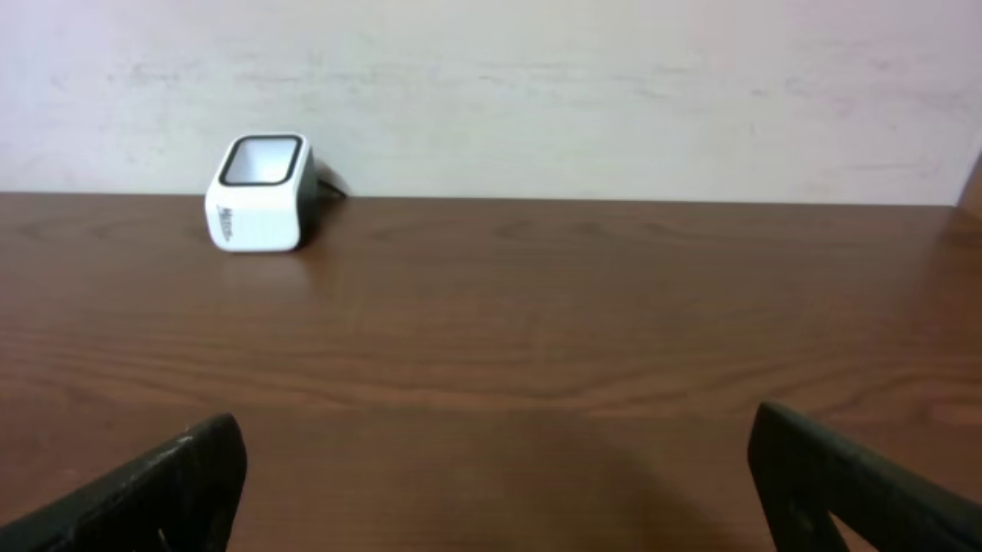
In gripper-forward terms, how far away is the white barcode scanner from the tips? About 38.1 centimetres.
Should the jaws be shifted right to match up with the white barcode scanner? Nope.
